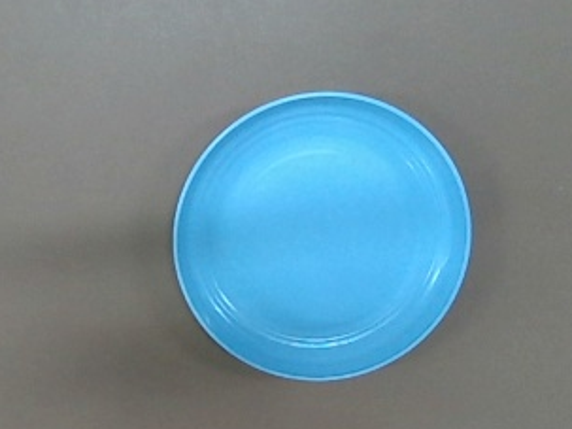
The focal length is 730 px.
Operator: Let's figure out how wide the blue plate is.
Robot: ~19.6 cm
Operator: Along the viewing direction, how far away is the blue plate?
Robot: ~50.4 cm
